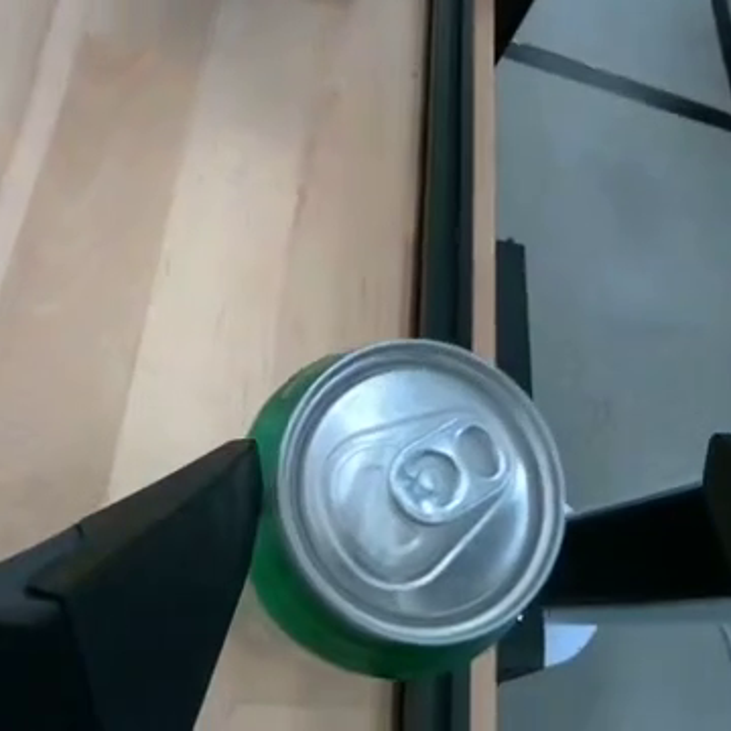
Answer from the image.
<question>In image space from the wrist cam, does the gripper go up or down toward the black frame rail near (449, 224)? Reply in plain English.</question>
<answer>That's a move up.</answer>
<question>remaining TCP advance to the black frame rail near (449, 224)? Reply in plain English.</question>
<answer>Still 19 cm.</answer>
